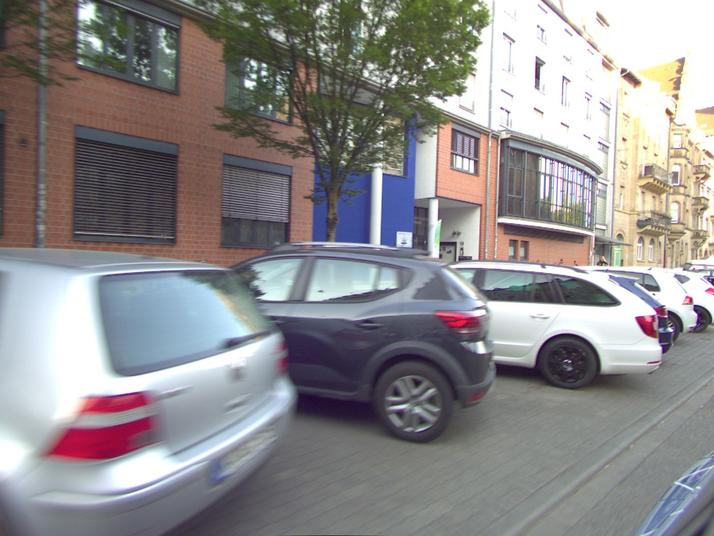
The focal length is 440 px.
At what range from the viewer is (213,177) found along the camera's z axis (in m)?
11.9

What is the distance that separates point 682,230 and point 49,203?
5269cm

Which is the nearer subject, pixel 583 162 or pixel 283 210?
pixel 283 210

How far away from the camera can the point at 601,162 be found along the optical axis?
107 ft

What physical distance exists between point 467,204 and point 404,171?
5.09 meters

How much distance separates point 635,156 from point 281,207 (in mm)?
34619

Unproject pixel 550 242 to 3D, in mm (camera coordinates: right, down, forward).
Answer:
(11339, -1435, 26716)

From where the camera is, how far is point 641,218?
37.1m

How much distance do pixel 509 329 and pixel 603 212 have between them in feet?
107

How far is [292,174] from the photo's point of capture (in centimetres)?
1383

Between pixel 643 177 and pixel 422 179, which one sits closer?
pixel 422 179

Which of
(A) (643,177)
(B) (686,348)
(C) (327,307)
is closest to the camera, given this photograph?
(C) (327,307)

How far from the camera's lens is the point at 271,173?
43.7 ft

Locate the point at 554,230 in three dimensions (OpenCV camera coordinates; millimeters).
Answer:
(11660, -2151, 27011)

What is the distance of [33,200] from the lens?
9113 mm

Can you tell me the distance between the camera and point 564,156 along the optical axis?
24891 mm

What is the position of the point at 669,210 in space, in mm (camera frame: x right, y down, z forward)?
(30193, -5386, 44600)

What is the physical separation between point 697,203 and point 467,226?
45.3 metres

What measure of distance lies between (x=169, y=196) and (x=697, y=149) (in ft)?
197

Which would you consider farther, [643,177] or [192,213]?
[643,177]

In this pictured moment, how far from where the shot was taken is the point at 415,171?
60.7ft

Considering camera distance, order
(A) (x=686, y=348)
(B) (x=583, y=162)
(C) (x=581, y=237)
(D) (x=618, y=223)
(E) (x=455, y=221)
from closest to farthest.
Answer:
(A) (x=686, y=348) → (E) (x=455, y=221) → (B) (x=583, y=162) → (C) (x=581, y=237) → (D) (x=618, y=223)

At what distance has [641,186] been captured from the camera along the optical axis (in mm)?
36897
